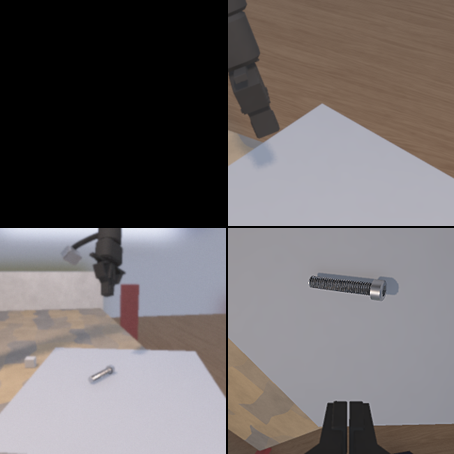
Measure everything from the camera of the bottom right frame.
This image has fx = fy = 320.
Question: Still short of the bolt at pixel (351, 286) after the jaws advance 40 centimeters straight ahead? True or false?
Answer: False.

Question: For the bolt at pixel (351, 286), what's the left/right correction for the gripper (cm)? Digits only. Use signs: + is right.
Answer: +0.3

